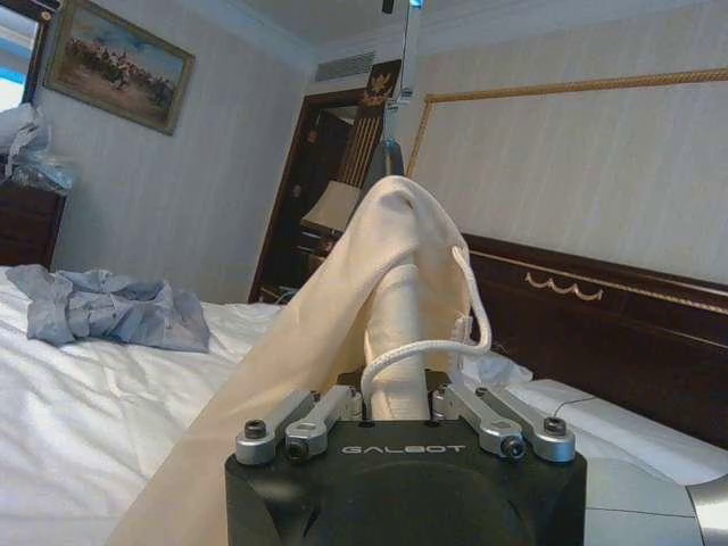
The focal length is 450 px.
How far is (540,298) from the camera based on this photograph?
1979mm

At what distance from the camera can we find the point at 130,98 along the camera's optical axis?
3.086 m

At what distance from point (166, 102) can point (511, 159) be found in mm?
2483

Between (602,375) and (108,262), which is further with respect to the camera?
(108,262)

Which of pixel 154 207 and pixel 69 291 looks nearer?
pixel 69 291

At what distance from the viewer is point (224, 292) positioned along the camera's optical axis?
3.846 meters

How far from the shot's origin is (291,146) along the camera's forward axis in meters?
3.863

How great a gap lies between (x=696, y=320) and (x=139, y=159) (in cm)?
339.9

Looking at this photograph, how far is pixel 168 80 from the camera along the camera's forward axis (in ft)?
10.509

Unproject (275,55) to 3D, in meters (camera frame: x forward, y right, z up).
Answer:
(3.644, -0.741, 1.835)

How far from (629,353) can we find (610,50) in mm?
1341

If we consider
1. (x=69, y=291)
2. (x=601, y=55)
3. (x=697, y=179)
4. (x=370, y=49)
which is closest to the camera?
(x=69, y=291)

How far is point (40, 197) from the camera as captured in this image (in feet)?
8.184

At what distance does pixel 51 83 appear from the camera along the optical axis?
279.7cm

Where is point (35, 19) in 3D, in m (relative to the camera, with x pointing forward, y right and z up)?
(2.654, -1.971, 1.549)

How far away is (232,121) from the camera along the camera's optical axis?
140.02 inches

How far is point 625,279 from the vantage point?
1.736m

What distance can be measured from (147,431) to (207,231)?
317.9 cm

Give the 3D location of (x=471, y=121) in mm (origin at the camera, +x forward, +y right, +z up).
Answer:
(2494, 585, 883)

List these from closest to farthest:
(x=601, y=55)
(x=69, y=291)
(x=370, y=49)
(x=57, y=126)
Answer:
(x=69, y=291)
(x=601, y=55)
(x=57, y=126)
(x=370, y=49)

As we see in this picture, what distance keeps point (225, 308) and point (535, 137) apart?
1658mm

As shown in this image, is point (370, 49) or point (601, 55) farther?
point (370, 49)

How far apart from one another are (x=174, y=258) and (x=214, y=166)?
79.6 centimetres
